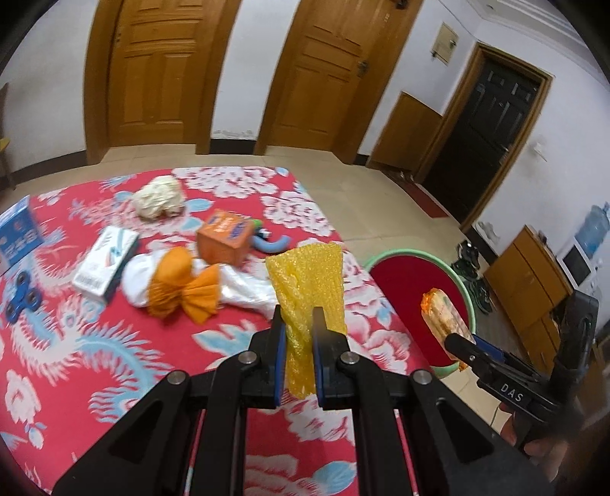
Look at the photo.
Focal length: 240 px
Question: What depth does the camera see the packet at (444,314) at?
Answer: 7.4in

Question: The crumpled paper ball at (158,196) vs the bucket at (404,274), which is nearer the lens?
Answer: The crumpled paper ball

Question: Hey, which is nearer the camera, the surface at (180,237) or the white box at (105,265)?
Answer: The white box at (105,265)

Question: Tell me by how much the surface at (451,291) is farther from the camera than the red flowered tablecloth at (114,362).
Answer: 10.1in

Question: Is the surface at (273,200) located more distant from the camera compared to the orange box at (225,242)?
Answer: Yep

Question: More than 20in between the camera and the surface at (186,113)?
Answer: Yep

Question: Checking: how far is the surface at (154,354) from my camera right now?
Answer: 6.3in

